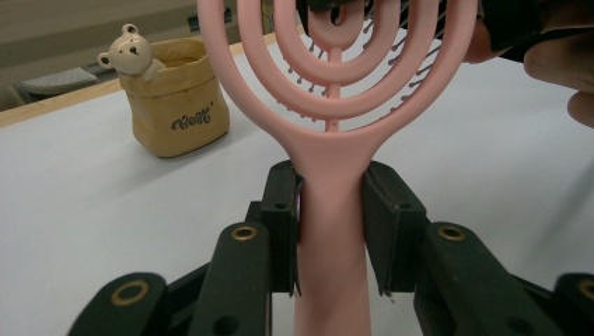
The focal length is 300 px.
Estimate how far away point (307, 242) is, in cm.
8.2
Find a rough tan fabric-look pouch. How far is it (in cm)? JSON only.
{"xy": [180, 109], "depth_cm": 23.9}
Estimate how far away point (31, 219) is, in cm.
22.1
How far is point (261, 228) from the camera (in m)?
0.07
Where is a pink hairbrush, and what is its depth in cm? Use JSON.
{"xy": [331, 154], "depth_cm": 8.0}
